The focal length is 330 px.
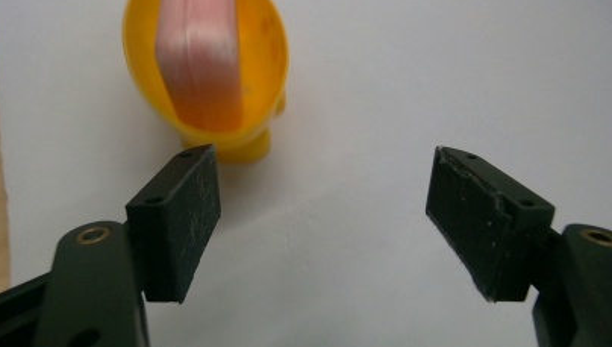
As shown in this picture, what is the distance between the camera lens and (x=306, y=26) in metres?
0.251

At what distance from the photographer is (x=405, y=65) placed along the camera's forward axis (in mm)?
245

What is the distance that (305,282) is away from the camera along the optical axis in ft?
0.489

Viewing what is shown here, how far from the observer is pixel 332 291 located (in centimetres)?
14.9

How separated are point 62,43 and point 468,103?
0.272 metres

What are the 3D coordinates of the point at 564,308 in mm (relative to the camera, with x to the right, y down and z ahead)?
(51, 27, 65)

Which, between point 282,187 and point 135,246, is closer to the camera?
point 135,246

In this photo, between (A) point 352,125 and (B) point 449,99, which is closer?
(A) point 352,125

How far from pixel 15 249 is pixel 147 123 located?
82 mm

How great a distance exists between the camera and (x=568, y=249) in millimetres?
65

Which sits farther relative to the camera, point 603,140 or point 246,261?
point 603,140

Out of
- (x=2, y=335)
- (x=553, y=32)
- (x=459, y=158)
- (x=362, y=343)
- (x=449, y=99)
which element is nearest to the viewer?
(x=2, y=335)

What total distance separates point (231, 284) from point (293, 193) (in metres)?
0.055

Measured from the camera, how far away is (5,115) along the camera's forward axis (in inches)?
6.67

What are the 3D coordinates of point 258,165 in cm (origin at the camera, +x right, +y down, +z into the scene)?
(-2.6, -0.4, 17.8)

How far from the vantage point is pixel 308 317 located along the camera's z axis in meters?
0.142

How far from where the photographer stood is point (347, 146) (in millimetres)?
195

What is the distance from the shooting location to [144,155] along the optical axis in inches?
6.72

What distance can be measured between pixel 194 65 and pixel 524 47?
297mm

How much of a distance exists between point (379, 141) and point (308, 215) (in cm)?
6.9

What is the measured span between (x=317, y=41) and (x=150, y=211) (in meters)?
0.205

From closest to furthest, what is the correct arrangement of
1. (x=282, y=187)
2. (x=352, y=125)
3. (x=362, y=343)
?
(x=362, y=343) → (x=282, y=187) → (x=352, y=125)

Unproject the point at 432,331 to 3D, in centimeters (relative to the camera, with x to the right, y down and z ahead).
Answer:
(5.7, 7.1, 14.7)
